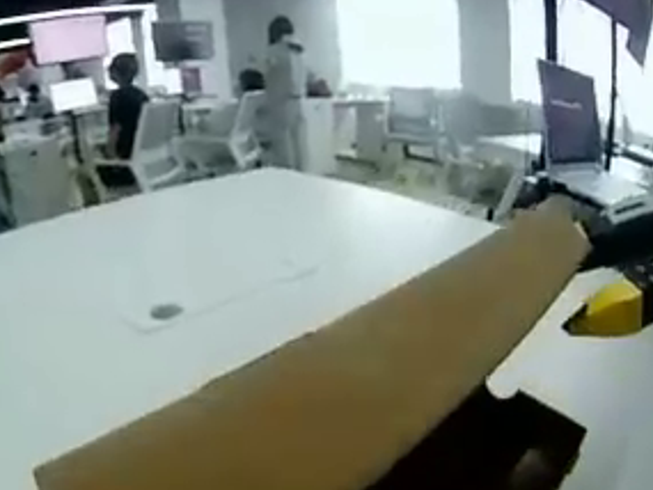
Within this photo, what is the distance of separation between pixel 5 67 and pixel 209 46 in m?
3.199

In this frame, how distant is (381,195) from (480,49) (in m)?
4.458

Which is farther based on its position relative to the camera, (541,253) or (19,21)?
(19,21)

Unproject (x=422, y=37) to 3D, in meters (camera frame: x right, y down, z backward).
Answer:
(1.213, -2.355, -5.127)

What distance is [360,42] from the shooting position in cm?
556.7

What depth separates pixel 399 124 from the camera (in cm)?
499.4

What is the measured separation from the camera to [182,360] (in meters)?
0.479

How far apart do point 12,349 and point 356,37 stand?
5807 mm

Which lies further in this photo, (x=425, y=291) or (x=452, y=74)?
(x=452, y=74)

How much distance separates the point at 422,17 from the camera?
16.613ft

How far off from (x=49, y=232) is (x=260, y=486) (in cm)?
96.4

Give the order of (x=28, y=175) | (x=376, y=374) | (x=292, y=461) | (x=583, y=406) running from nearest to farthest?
(x=292, y=461)
(x=376, y=374)
(x=583, y=406)
(x=28, y=175)

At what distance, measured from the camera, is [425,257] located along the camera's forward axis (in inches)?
30.93

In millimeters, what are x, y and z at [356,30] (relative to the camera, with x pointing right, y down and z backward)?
(505, -2612, -5553)

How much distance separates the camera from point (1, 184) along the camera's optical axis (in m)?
2.429

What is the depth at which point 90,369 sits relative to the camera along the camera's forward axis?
0.453 metres

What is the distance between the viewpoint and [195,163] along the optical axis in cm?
334.5

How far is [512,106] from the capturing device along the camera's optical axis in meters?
4.583

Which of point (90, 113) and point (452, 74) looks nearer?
point (90, 113)

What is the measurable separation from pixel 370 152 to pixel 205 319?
481.4 cm

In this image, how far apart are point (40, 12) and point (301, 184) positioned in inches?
246.27

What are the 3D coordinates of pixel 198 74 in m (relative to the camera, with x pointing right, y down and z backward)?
(-1.017, -1.511, -3.935)

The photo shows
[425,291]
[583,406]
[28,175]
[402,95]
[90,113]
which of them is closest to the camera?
[425,291]
